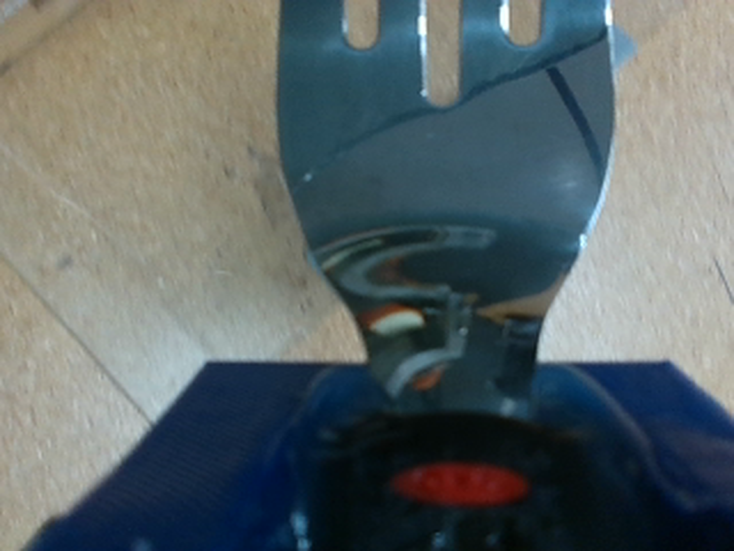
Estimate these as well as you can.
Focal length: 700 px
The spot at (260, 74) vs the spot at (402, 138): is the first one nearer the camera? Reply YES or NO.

NO

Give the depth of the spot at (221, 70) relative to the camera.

29.3cm

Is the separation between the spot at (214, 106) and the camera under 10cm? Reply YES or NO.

NO

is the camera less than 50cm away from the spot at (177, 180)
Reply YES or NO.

YES

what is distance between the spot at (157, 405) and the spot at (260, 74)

14.3cm

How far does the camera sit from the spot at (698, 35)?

29.5cm

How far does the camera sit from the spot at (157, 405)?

29.0cm

